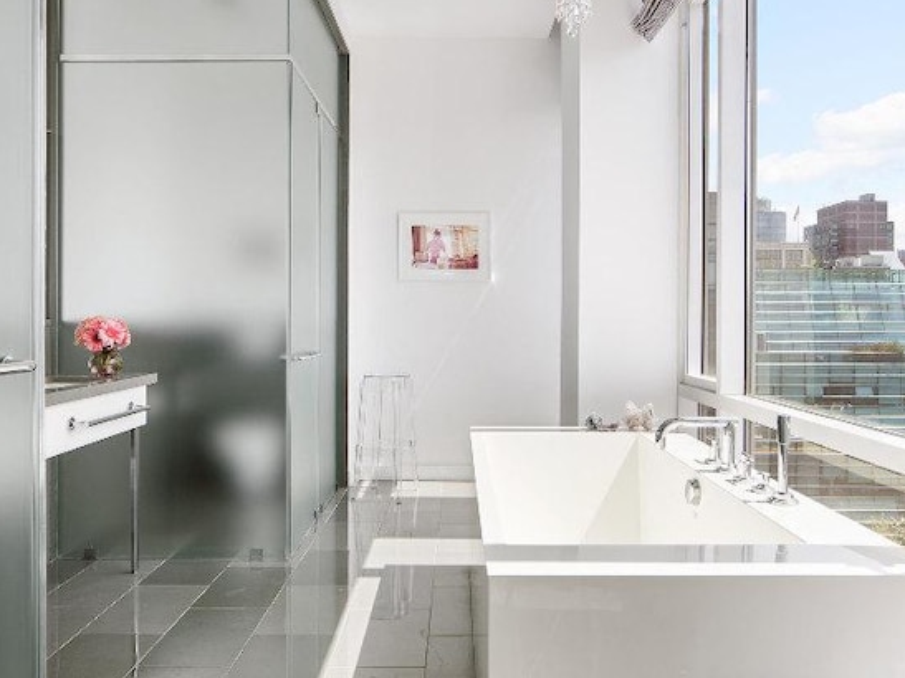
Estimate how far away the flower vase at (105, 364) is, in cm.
374.8
